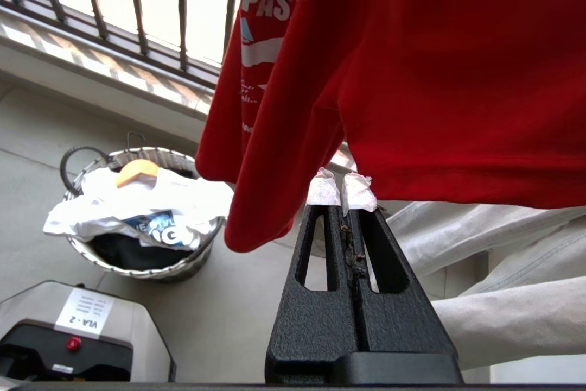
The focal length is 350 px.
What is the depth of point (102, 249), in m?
0.840
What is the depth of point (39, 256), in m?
1.030
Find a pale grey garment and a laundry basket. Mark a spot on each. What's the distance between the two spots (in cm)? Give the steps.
Pale grey garment: pixel (579, 315), depth: about 36.3 cm
Laundry basket: pixel (173, 161), depth: about 93.8 cm
Offset across the image: about 68.0 cm
Depth offset = 93.8 - 36.3 = 57.5 cm
Straight-line distance = sqrt(offset across the image^2 + depth offset^2) = sqrt(68.0^2 + 57.5^2) = 89.1 cm
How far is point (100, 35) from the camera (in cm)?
107.1
